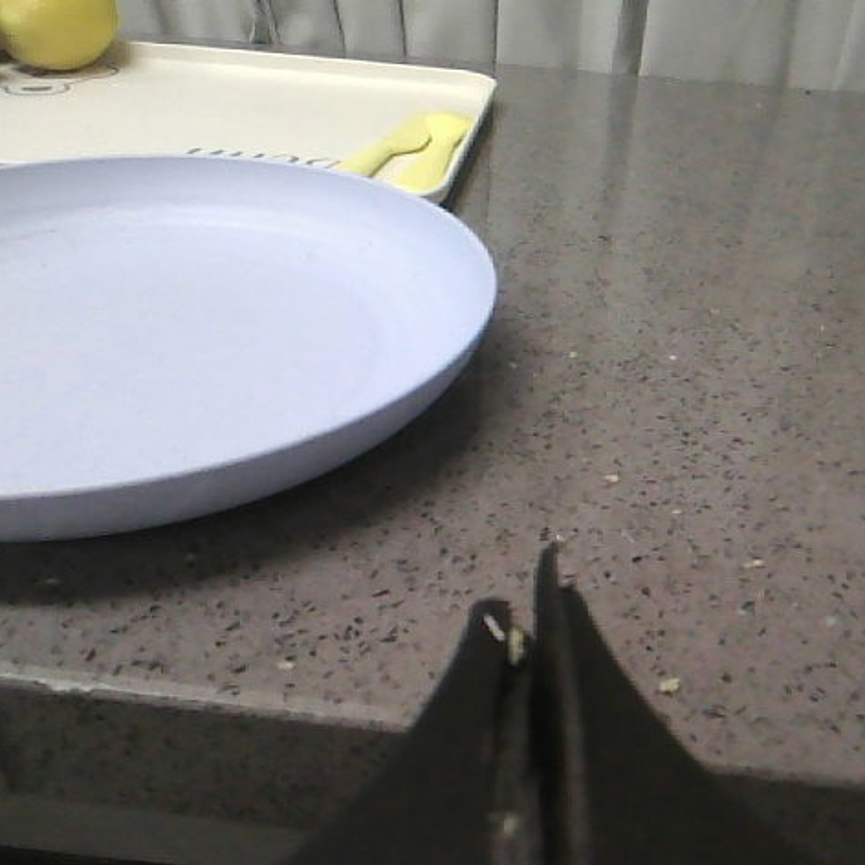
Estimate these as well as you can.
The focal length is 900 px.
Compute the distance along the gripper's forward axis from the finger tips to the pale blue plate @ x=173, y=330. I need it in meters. 0.194m.
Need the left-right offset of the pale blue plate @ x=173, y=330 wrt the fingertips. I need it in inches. 4.6in left.
